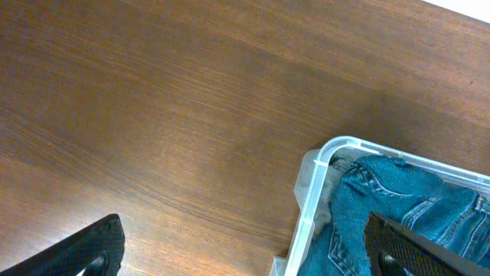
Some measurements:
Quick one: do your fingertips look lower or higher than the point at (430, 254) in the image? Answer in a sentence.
In the image, the fingertips appear higher than the point at (430, 254).
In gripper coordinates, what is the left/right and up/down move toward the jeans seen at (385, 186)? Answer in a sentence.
The gripper should go 13.7 cm to the right and 7.6 cm down.
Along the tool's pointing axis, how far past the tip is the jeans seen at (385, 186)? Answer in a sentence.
The gripper's remaining advance to be level with the jeans seen at (385, 186) is 12.5 cm.
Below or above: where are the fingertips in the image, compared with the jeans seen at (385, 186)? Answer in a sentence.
The fingertips appear below the jeans seen at (385, 186) in the image.
